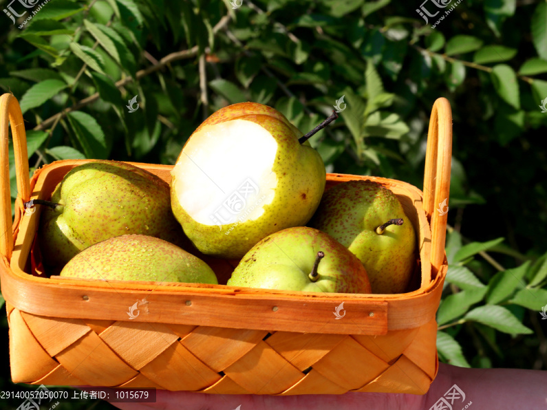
Prompt: What's the depth to the basket rim in cm?
Response: 40.0 centimetres

Prompt: camera to the basket handle at <437, 177> distance pls
Give it in cm.
Response: 42.2 centimetres

Prompt: How far away from the viewer does the woven basket base sit in cm?
Response: 41.3 centimetres

Prompt: Say how far the green pear at <245, 179> is from the woven wooden basket at <218, 314>. Give it in cm.
Response: 9.4 centimetres

